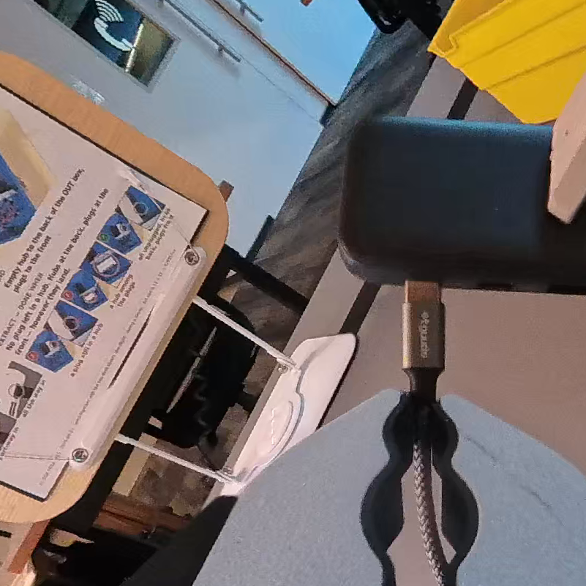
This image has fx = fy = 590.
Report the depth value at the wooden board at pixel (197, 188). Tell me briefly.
About 59.1 cm.
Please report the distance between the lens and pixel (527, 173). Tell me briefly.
Depth: 13.4 cm.
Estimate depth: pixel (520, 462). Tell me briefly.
Close to 9.1 cm.
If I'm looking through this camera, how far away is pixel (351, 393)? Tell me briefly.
About 52.8 cm from the camera.
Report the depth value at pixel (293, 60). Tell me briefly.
540.2 cm or so.
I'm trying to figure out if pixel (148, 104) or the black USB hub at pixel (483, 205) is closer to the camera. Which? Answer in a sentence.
The black USB hub at pixel (483, 205) is the nearer one.
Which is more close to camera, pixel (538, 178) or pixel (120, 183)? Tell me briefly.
Looks like pixel (538, 178).
